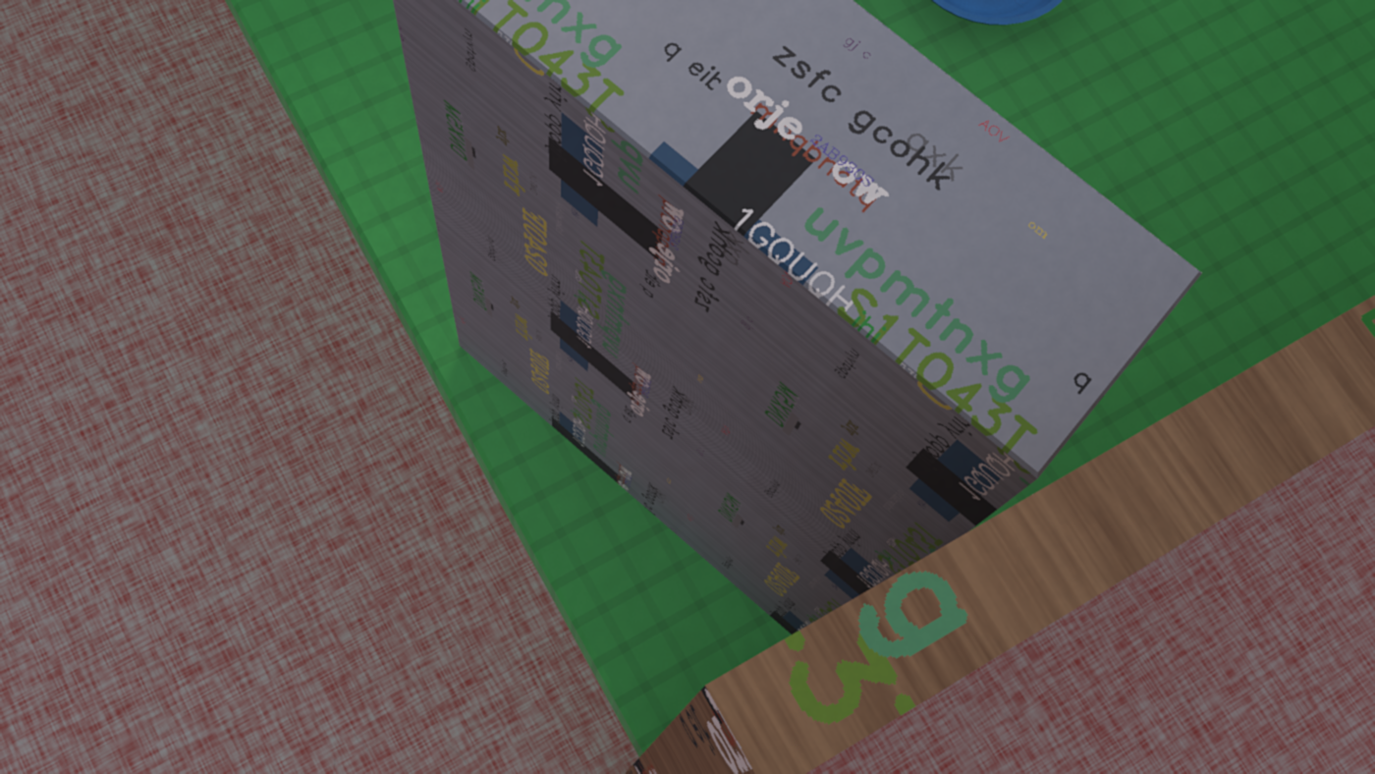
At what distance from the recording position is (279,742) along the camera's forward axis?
127.8 centimetres

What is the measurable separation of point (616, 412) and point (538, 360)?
0.126 feet

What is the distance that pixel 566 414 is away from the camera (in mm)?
509

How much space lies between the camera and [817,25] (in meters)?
0.304

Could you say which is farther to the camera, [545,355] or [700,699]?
[545,355]

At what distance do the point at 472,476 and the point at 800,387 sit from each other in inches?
42.21

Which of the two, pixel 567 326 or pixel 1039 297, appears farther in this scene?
pixel 567 326

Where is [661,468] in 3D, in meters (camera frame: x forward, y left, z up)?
(0.473, 0.009, -0.027)

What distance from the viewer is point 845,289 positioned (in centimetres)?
28.5

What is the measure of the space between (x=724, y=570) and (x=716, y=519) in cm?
5.3

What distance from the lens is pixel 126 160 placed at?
4.730 ft

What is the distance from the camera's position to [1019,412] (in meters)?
0.280

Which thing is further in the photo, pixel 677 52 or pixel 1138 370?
pixel 1138 370

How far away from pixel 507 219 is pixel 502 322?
92 millimetres

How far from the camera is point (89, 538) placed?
1.320 metres

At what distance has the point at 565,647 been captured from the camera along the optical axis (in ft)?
4.354

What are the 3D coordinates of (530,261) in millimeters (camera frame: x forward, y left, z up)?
(401, 45, 36)
